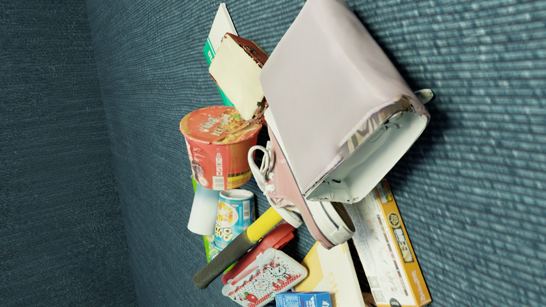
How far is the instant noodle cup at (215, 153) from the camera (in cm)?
69.3
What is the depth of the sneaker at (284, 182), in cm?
51.8
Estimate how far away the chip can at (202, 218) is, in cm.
90.5
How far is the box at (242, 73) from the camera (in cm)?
63.8
